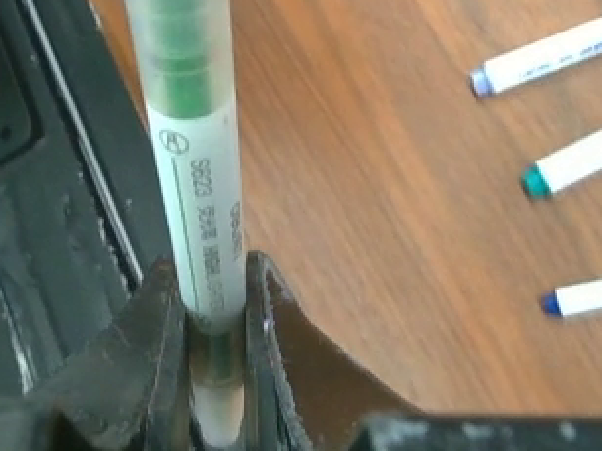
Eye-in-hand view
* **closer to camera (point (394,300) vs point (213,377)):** Point (213,377).
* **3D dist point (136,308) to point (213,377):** 23mm.
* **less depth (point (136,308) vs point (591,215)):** Point (136,308).
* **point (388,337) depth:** 313mm.
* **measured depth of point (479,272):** 306mm.
